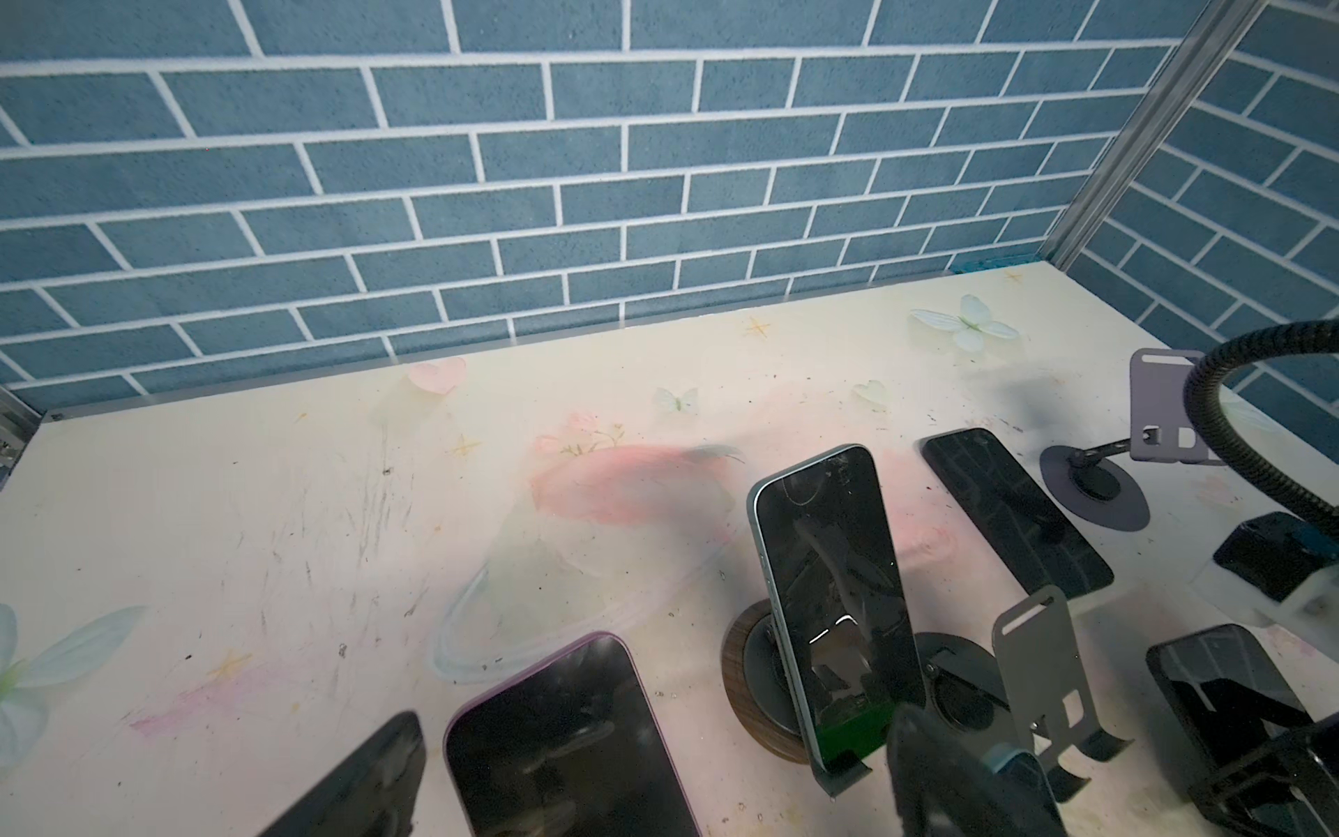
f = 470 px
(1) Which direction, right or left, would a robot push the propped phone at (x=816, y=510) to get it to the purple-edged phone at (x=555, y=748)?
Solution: Left
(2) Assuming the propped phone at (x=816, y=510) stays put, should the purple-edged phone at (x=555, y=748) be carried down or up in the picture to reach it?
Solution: Up
